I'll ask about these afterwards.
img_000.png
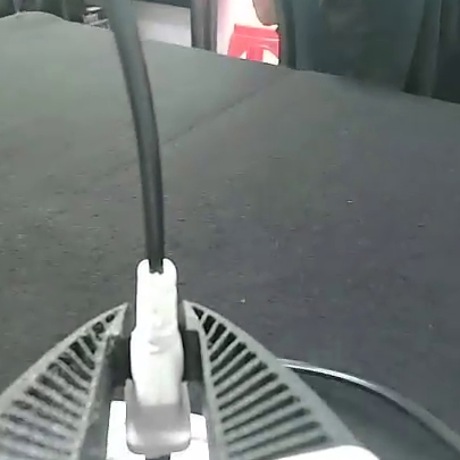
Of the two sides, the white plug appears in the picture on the left.
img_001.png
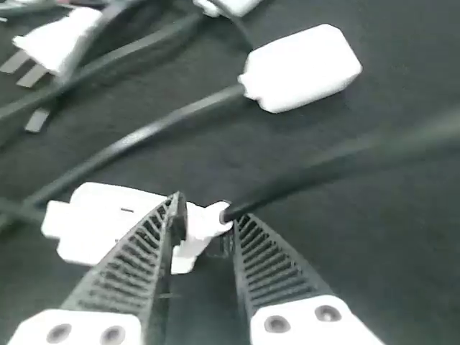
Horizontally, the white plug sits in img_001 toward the right.
